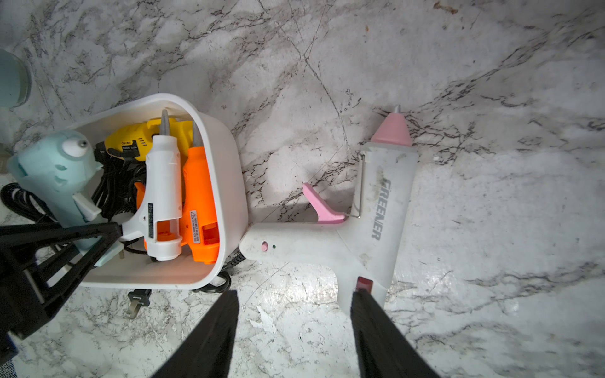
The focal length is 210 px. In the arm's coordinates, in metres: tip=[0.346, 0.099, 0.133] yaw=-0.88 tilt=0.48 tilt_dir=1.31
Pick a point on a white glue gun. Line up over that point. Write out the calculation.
White glue gun: pixel (354, 244)
Where the gripper would land: (327, 239)
Error right in the picture ~ 0.023 m
Error up in the picture ~ 0.001 m
Picture right, in the arm's axes = (cos(yaw), sin(yaw)) = (cos(-0.88), sin(-0.88)) = (0.637, -0.771)
Picture up, in the arm's axes = (-sin(yaw), cos(yaw)) = (0.771, 0.637)
Move = error right * picture right + error up * picture up = 0.023 * (0.637, -0.771) + 0.001 * (0.771, 0.637) = (0.015, -0.017) m
New position = tip + move = (0.346, 0.099) + (0.015, -0.017) = (0.361, 0.082) m
Length of the move = sqrt(0.015**2 + (-0.017)**2) = 0.023 m
Lined up before moving (within 0.02 m)? 0.023 >= 0.02, so no
